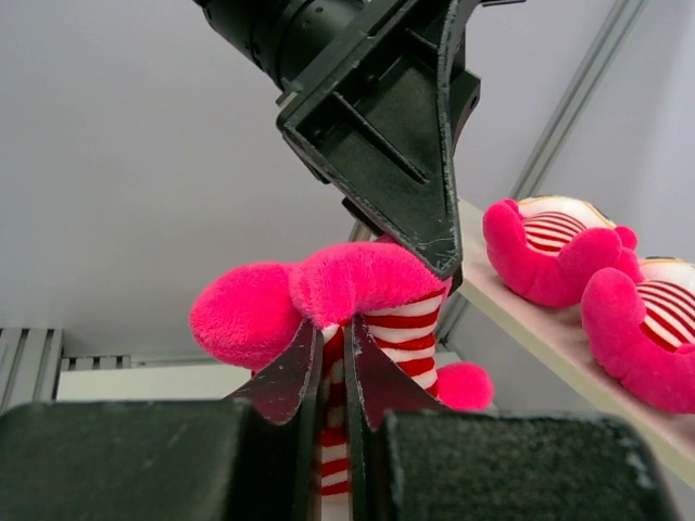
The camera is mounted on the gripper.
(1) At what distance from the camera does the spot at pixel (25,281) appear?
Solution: 561mm
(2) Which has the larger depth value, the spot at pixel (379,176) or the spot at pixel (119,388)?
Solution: the spot at pixel (119,388)
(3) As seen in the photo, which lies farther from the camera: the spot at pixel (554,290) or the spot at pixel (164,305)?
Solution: the spot at pixel (164,305)
